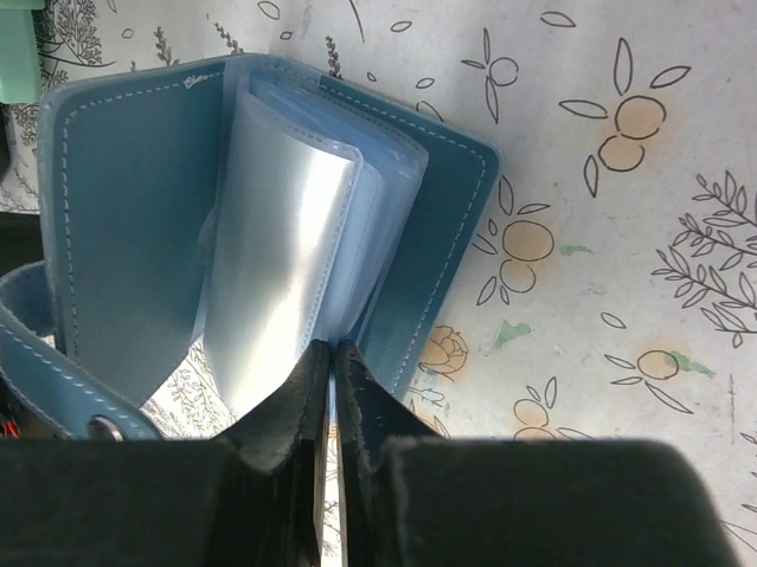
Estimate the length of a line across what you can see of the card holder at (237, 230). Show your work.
Physical span ≈ 11.4 cm
Edges: (2, 278), (486, 198)
Span in pixels = sqrt((486 - 2)^2 + (278 - 198)^2) = 491 px
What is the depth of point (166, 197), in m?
0.13
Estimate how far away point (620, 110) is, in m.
0.11
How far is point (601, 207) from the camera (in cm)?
11.9
